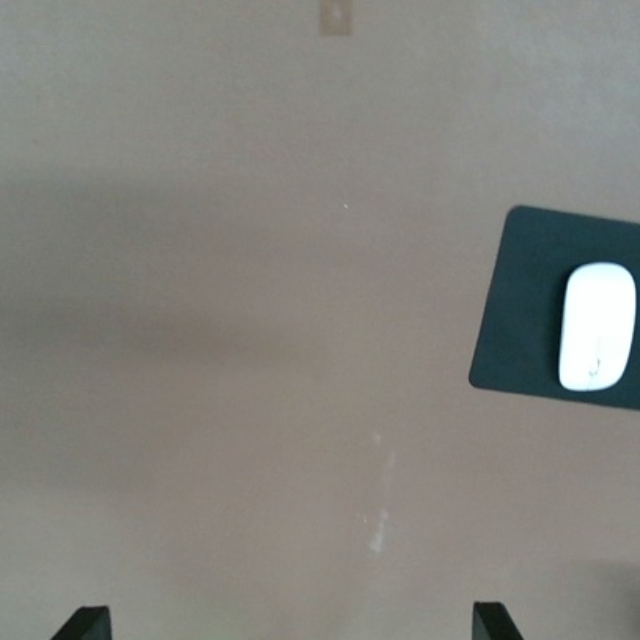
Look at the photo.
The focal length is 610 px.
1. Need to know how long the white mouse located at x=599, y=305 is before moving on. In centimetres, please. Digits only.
10.9
